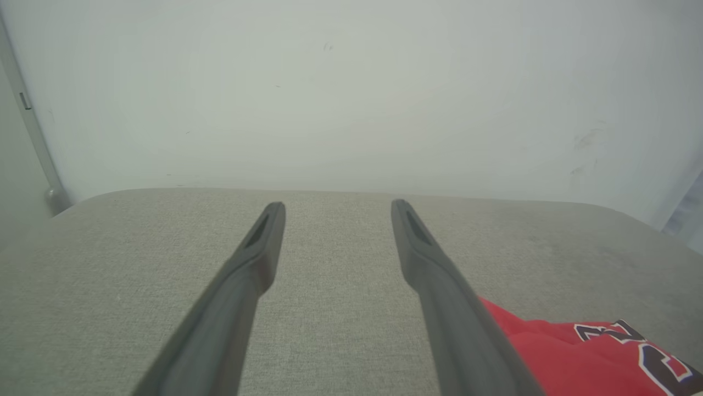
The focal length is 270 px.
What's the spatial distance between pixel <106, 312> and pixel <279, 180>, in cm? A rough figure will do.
48 centimeters
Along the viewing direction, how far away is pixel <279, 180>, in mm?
695 millimeters
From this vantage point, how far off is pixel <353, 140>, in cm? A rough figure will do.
67 centimeters
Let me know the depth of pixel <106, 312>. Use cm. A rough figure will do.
23 centimeters
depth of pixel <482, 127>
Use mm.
687 millimeters
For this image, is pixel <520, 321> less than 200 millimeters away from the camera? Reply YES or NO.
NO
